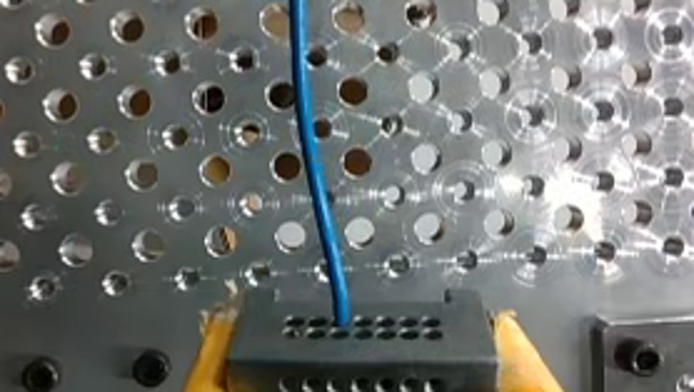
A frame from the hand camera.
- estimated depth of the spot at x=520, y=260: 0.217 m
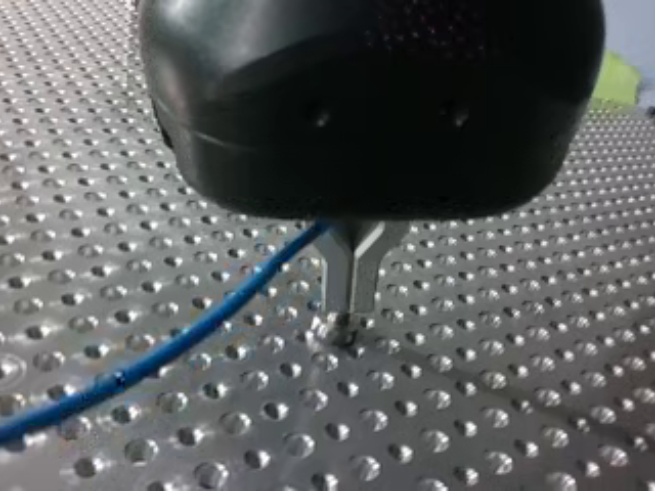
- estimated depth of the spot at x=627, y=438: 0.218 m
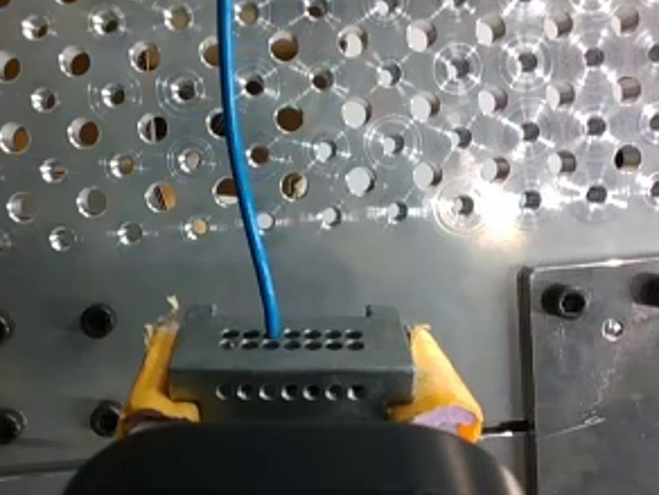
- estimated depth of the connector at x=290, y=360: 0.112 m
